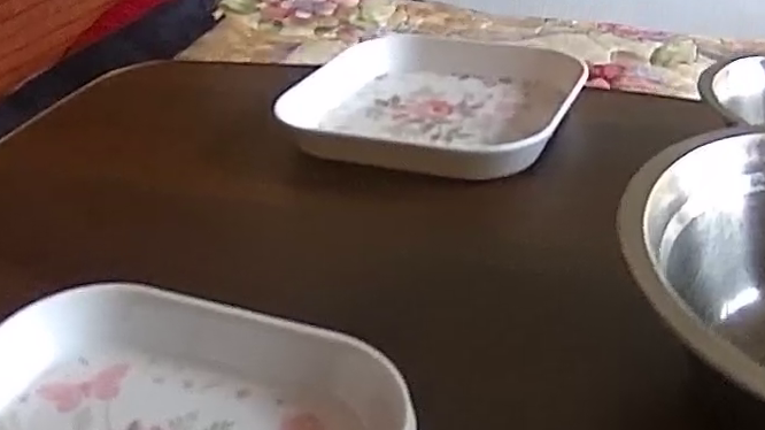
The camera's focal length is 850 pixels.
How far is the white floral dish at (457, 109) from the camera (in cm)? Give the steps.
Physical size ≈ 13.9 cm
Edges: (284, 93), (563, 118)
Size in pixels = √((563 - 284)² + (118 - 93)²) = 280 px
Depth = focal length × physical size / size in pixels = 850 × 13.9 / 280 = 42.2 cm
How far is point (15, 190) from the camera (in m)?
0.397
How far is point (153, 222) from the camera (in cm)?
35.0
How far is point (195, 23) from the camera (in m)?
1.261
